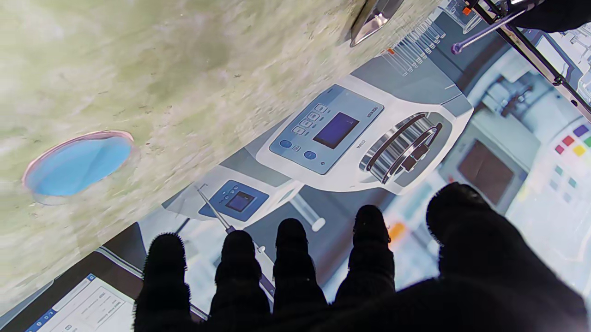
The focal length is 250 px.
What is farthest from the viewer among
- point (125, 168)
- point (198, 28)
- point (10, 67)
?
point (125, 168)

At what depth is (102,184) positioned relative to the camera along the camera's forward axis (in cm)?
28.0

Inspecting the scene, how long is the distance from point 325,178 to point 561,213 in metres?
0.826

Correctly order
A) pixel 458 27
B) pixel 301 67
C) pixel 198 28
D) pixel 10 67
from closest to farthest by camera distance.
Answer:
pixel 10 67
pixel 198 28
pixel 301 67
pixel 458 27

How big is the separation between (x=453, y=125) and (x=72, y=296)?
109.3 cm

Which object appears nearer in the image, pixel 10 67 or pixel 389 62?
pixel 10 67

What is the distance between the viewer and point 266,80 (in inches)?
14.30

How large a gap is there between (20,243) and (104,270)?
11.61 inches

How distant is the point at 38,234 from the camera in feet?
0.884

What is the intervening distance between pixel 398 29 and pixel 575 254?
884 mm

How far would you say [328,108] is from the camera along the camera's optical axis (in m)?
0.736

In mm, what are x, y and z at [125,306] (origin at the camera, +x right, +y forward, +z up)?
(-337, 498, -280)

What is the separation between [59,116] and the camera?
0.562 feet

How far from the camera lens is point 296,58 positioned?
373 mm

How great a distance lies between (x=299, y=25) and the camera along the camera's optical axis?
30.1cm

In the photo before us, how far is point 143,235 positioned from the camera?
538 millimetres

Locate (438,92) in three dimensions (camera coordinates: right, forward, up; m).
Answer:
(0.503, 0.875, 0.259)

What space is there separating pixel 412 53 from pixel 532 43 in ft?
2.707

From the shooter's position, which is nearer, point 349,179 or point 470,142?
point 349,179

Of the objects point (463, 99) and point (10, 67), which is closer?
point (10, 67)

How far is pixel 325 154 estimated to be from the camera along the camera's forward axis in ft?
2.221

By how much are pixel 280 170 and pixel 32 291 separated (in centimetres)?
49.2

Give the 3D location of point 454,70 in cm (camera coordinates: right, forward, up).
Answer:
(60.3, 94.3, 36.2)
